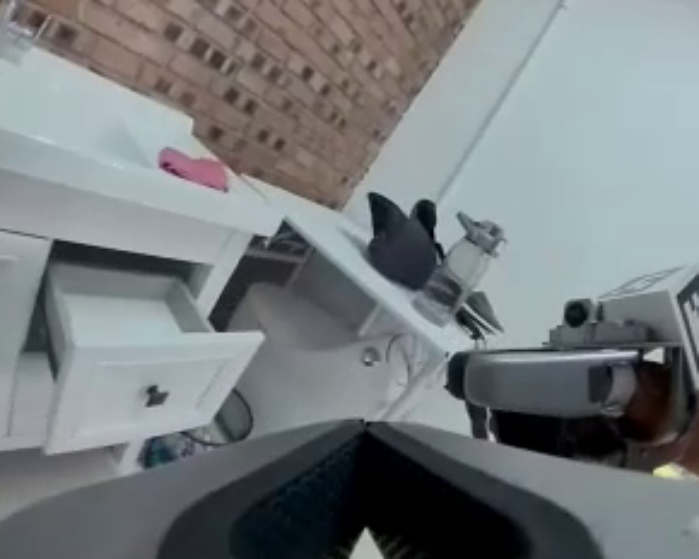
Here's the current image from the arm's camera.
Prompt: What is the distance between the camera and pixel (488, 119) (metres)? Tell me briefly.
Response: Approximately 1.580 meters.

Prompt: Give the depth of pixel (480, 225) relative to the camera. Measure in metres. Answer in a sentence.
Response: I'd say 0.954 meters.

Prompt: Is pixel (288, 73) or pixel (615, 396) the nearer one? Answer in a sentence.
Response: The closer one is pixel (615, 396).

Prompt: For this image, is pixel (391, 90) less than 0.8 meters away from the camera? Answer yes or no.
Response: No

